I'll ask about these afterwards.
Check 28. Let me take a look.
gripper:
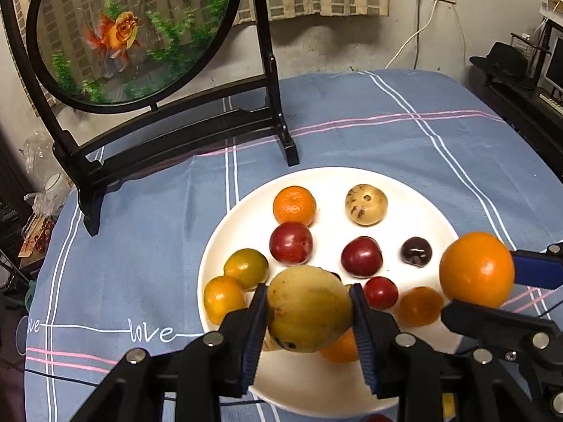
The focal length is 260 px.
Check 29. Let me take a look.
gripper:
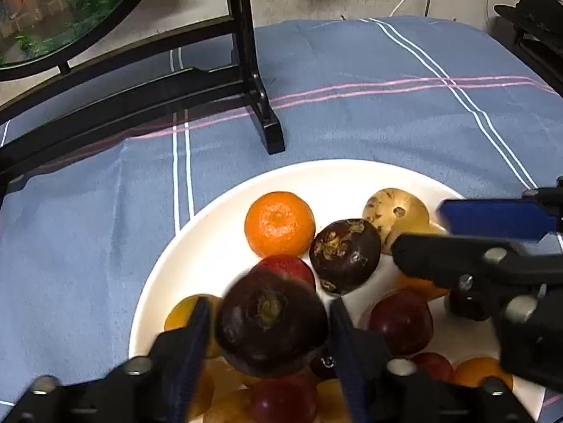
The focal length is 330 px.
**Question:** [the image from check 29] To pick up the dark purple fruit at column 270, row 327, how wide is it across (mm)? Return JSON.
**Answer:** {"value_mm": 38}

